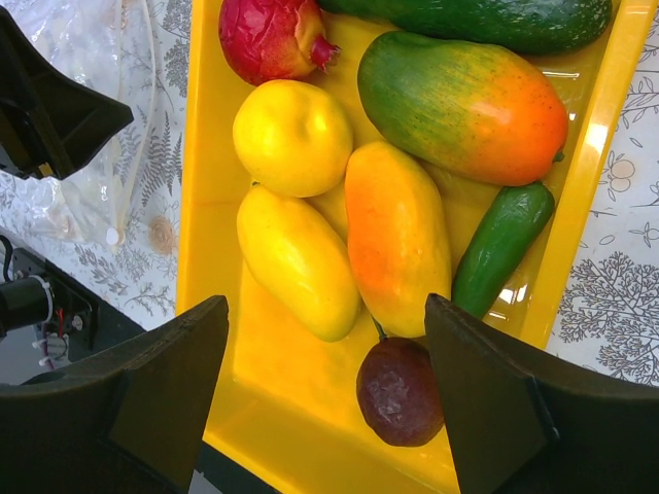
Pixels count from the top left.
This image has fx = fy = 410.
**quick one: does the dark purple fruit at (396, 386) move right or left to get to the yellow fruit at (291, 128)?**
left

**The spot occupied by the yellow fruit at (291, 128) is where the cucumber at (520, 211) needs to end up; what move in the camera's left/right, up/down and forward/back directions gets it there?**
120 mm to the left, 50 mm up, 26 mm forward

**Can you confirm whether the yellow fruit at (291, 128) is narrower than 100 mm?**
yes

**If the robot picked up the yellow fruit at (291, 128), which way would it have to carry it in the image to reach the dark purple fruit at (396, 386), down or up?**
down

